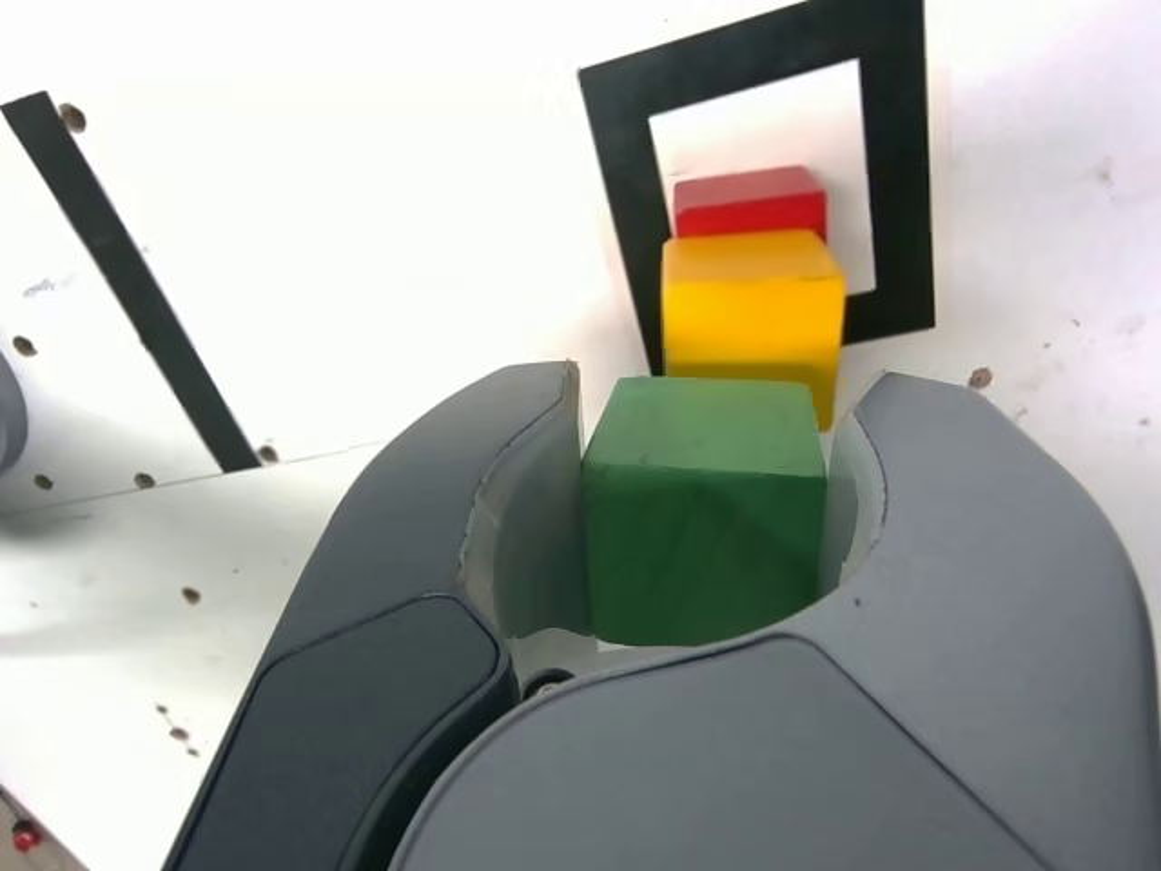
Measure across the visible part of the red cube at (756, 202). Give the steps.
Actual size ≈ 4.1 cm
Endpoints: (673, 202), (826, 202)
Size in the image = 826 - 673 = 153 px
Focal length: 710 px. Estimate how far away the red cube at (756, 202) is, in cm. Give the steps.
Depth = focal length · actual size / size in the image = 710 · 4.1 / 153 = 19.0 cm
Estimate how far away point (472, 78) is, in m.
0.216
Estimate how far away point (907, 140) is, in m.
0.211
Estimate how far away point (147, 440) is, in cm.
30.0
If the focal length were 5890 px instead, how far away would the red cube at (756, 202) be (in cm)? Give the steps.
Depth = focal length · actual size / size in the image = 5890 · 4.1 / 153 = 157.8 cm
